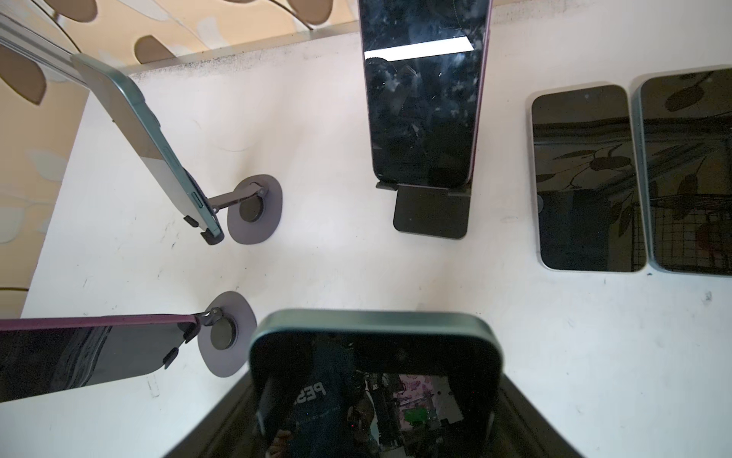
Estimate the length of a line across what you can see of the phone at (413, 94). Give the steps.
Physical size ≈ 7.0 cm
Endpoints: (366, 94), (481, 94)
Apparent size = 481 - 366 = 115 px
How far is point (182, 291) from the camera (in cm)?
33.3
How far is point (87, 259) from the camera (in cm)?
40.3
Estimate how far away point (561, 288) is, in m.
0.210
